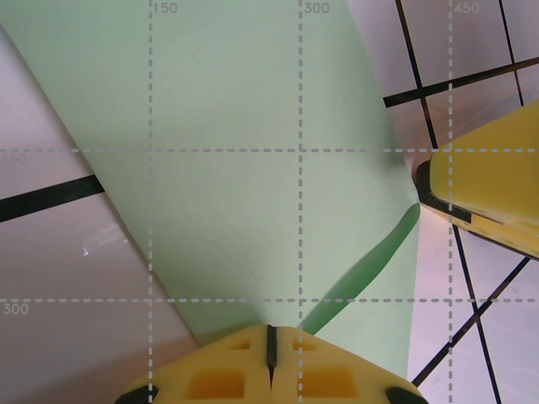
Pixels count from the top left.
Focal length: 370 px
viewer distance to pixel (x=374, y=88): 133 mm
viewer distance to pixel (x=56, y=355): 70 mm
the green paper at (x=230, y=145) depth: 96 mm
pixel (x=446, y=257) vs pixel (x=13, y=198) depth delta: 84 mm
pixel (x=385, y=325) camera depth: 126 mm
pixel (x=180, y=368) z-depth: 70 mm
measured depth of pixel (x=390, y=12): 143 mm
